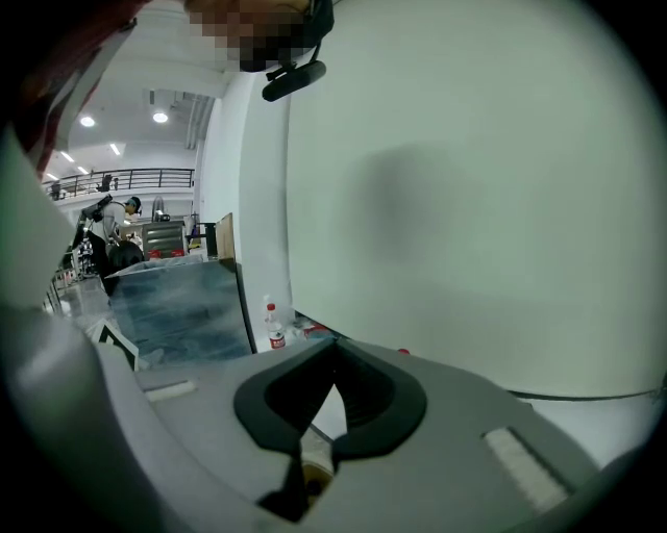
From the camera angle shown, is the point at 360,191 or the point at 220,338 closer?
the point at 360,191

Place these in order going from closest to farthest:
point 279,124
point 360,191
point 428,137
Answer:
point 428,137 < point 360,191 < point 279,124

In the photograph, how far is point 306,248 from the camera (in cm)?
63.8

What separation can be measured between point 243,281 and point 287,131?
760 mm

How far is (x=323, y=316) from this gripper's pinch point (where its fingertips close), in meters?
0.56

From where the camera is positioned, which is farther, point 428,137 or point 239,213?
point 239,213

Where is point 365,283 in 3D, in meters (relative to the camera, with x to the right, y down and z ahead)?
(0.090, 0.061, 0.475)

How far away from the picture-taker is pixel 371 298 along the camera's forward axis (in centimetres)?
46.7

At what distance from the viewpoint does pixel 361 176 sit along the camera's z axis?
0.42m

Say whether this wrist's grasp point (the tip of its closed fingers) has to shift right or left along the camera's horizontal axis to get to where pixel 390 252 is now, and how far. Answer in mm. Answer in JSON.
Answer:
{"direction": "right", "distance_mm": 152}

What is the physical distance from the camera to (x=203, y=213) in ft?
5.62

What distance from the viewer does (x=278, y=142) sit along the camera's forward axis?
627 millimetres

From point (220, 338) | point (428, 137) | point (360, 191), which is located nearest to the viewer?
point (428, 137)

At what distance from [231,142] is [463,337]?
4.101 ft

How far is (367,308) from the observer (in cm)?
48.2

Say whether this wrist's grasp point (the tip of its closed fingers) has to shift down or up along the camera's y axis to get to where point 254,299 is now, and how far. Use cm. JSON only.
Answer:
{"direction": "down", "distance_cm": 10.8}

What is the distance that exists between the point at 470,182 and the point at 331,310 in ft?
1.90

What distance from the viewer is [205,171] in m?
1.48

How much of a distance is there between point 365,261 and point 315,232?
9.44 inches

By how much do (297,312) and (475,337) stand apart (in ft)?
2.55

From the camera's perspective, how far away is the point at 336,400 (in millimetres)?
398

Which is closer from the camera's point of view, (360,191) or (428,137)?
(428,137)

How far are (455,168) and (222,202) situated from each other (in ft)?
3.54

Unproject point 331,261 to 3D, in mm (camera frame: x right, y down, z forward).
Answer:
(-14, -7, 554)

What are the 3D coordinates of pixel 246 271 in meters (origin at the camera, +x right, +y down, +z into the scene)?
(-0.382, 0.032, 0.618)

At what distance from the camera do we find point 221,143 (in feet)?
2.75

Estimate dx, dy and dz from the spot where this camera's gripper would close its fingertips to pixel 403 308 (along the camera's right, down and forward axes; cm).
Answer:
(19.2, 7.0, 29.4)
